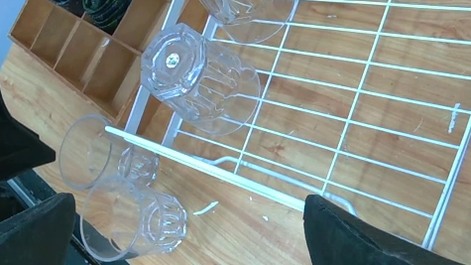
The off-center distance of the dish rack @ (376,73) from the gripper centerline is 16.8 cm to the right.
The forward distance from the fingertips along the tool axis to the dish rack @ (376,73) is 20.9 cm.
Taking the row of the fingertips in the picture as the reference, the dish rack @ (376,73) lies above it.
